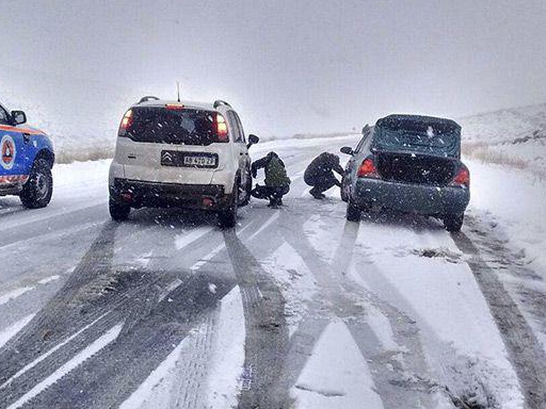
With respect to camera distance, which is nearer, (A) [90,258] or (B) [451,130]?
(A) [90,258]

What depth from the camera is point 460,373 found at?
3559mm

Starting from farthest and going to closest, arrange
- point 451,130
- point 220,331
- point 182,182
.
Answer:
point 451,130, point 182,182, point 220,331

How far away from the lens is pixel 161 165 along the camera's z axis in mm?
7476

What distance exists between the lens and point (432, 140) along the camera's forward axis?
9.32m

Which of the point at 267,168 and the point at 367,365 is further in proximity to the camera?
the point at 267,168

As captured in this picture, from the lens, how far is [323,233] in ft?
26.4

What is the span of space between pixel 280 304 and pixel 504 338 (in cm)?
175

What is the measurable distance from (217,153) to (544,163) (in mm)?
19869

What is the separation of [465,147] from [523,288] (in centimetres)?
3216

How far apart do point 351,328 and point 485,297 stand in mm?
1845

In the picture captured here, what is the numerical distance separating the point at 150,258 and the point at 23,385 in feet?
9.95

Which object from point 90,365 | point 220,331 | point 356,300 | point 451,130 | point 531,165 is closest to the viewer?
point 90,365

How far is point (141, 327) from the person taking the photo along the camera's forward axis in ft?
12.8

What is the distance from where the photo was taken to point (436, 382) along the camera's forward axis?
3.39 metres

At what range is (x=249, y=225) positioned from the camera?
848 cm

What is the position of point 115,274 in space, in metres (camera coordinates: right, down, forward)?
(-1.56, 0.69, 5.20)

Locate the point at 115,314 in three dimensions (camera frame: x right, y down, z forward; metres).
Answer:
(-1.23, 0.86, 4.11)

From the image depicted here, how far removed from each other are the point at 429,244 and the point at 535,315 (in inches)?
112

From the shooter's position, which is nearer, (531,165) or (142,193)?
(142,193)

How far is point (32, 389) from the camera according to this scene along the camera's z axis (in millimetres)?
2885

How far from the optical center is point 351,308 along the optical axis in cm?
468

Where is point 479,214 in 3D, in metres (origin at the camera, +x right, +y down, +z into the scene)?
(4.03, 0.20, 10.98)
